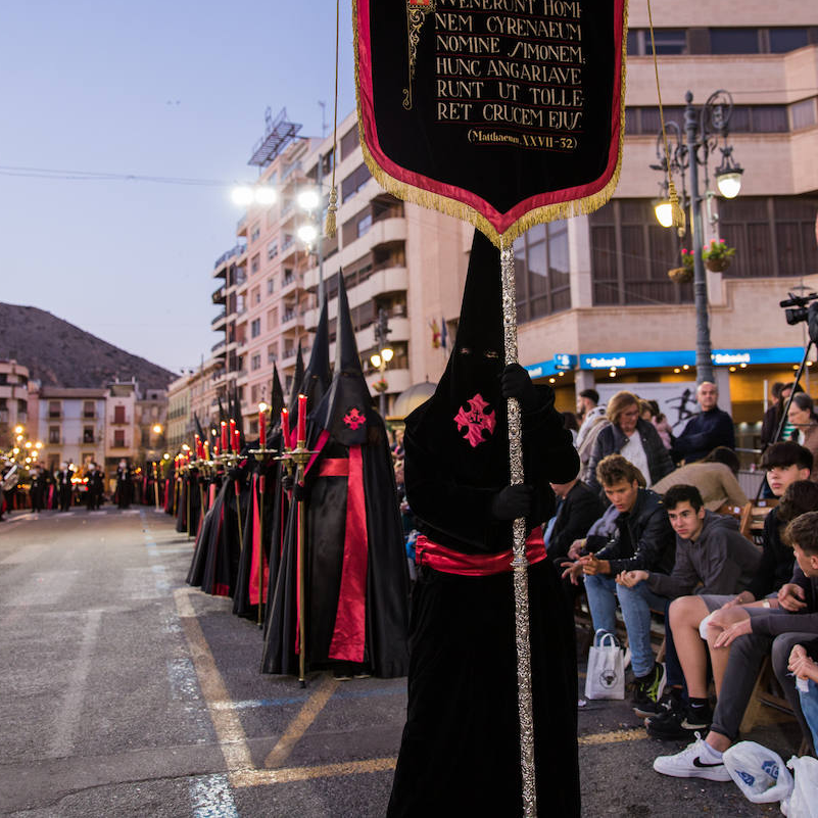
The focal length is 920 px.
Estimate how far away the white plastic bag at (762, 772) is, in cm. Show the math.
Edges: (737, 743), (783, 800)
True span ≈ 32.4 cm
Span in pixels = √((783 − 737)² + (800 − 743)²) = 73 px
Depth = focal length × true span ÷ span in pixels = 920 × 32.4 ÷ 73 = 408.3 cm
